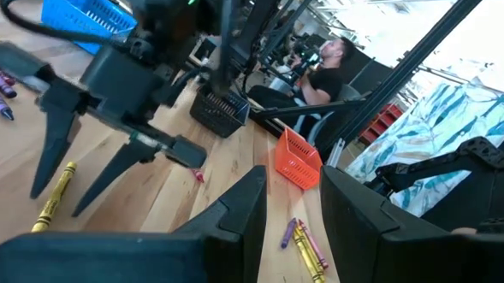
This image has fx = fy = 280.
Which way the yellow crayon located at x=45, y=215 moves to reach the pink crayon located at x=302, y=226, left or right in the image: right.
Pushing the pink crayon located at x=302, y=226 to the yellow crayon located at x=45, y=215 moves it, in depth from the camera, closer
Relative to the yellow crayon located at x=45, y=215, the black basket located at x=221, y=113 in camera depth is farther.
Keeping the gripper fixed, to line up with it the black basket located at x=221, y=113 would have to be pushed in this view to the right.
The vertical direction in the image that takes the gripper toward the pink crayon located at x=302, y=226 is down.
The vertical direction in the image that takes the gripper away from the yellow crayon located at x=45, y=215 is up.
